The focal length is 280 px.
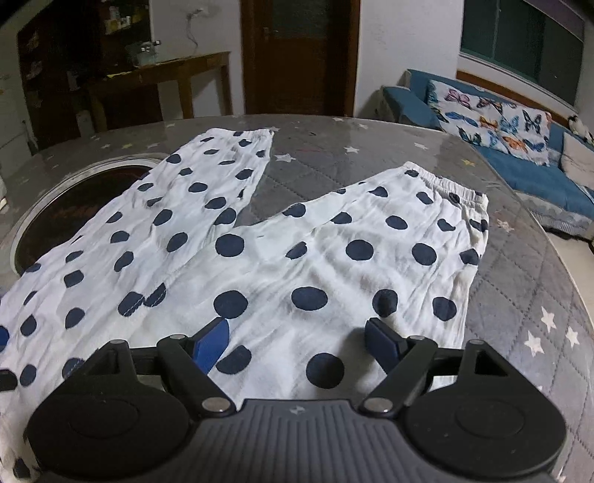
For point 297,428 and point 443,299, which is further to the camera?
point 443,299

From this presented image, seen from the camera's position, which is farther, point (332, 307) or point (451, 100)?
point (451, 100)

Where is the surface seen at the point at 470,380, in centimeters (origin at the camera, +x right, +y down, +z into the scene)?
(4.5, 3.1, 5.6)

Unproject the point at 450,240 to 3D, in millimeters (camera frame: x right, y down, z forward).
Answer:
(138, -16, 217)

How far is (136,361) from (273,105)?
7.959ft

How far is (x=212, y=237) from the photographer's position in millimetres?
199

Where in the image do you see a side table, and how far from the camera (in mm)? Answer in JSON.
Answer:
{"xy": [162, 72], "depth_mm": 1136}

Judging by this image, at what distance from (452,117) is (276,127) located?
162.4 centimetres

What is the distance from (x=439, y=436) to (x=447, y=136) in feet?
1.86

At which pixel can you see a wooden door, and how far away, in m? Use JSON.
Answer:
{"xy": [297, 55], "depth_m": 1.784}

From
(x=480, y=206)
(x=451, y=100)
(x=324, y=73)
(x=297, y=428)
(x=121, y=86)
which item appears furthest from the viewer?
(x=324, y=73)

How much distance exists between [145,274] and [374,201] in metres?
0.21

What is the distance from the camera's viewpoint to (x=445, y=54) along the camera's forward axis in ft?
4.57

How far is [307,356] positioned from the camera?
0.484 feet

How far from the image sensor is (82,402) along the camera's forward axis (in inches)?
1.64

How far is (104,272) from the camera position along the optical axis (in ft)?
0.61

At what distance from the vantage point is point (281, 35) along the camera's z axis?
5.519 ft

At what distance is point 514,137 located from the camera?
1403 mm

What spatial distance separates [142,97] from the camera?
189.5cm
